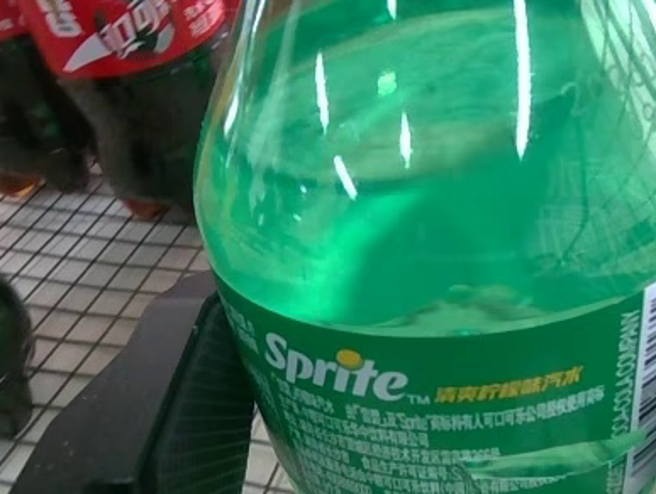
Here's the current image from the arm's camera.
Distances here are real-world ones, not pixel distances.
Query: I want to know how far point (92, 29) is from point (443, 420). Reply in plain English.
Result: Straight line: 0.191m.
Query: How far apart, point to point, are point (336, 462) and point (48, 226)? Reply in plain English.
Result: About 0.265m apart.
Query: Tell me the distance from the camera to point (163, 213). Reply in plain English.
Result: Depth: 0.291m.
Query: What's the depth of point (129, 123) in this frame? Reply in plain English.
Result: It's 0.240m away.
